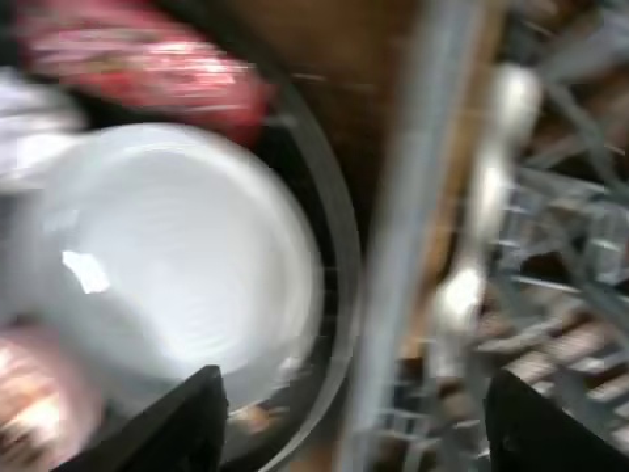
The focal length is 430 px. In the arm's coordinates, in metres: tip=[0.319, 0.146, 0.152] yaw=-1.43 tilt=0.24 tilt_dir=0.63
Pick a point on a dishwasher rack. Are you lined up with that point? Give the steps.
Dishwasher rack: at (624, 319)
Going straight down, the gripper lands at: (381, 235)
Gap right in the image ≈ 0.138 m
Gap up in the image ≈ -0.043 m
Image right, in the arm's axes = (cos(yaw), sin(yaw)) = (cos(-1.43), sin(-1.43)) = (0.140, -0.990)
Image up, in the arm's axes = (-sin(yaw), cos(yaw)) = (0.990, 0.140)
Move = gap right * image right + gap up * image up = 0.138 * (0.140, -0.990) + (-0.043) * (0.990, 0.140) = (-0.023, -0.143) m
Target = tip + move = (0.319, 0.146) + (-0.023, -0.143) = (0.296, 0.003) m
Length of the move = sqrt((-0.023)^2 + (-0.143)^2) = 0.145 m
Lined up (within 0.02 m)? 0.145 >= 0.02, so no
